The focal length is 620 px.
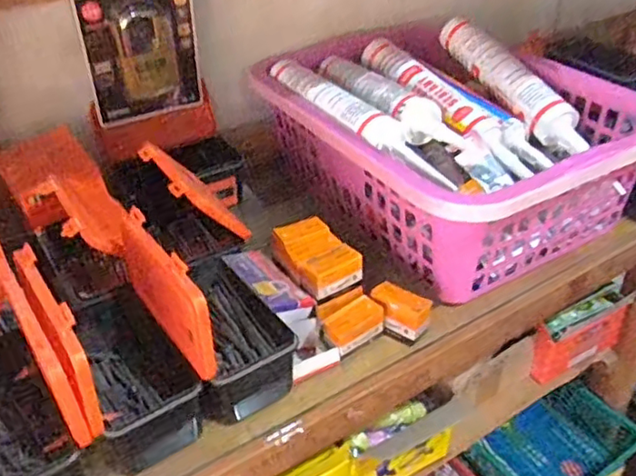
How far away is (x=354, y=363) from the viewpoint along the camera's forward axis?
1.820 feet

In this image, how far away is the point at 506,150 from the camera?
66.7 centimetres

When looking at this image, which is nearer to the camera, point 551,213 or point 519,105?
point 551,213

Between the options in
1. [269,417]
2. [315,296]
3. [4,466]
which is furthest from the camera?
[315,296]

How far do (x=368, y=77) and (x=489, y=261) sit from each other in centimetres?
26.2

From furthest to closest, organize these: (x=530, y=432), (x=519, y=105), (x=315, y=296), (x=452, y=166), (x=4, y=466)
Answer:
(x=530, y=432) → (x=519, y=105) → (x=452, y=166) → (x=315, y=296) → (x=4, y=466)

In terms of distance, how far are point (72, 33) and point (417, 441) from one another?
0.590 meters

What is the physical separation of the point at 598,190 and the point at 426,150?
18.1cm

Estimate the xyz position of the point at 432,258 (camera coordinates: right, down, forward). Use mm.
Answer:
(109, 19, 591)

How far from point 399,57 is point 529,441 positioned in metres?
0.650

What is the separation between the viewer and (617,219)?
0.683 m

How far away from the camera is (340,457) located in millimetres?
646

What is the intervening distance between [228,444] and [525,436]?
2.212ft

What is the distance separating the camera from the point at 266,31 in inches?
31.45

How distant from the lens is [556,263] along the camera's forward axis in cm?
65.4

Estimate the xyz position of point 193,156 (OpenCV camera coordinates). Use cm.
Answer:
(-15.5, -10.2, 77.4)

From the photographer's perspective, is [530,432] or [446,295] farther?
[530,432]

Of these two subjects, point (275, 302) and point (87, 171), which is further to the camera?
point (87, 171)

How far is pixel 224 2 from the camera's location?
725 mm

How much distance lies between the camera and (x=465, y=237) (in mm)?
551

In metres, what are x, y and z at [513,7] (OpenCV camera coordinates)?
(0.321, -0.378, 1.016)

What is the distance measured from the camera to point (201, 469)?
0.487 meters

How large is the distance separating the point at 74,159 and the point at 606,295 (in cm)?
72.4
